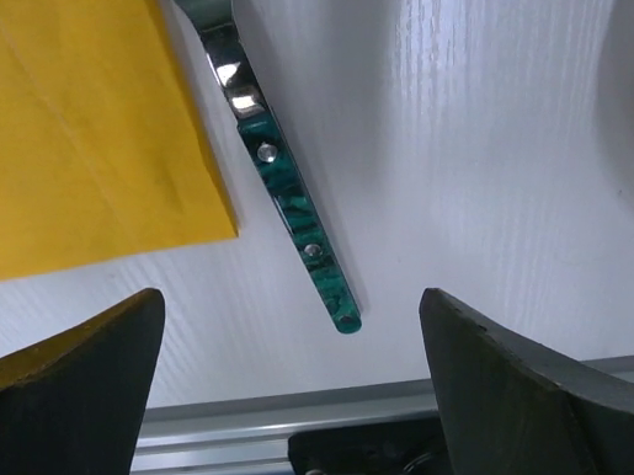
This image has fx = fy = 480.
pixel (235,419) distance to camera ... 282 millimetres
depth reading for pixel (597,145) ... 171 millimetres
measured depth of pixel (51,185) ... 170 millimetres
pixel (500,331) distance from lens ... 107 millimetres
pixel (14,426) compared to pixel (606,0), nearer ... pixel (14,426)
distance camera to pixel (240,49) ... 137 millimetres
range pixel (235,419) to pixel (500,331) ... 214 millimetres
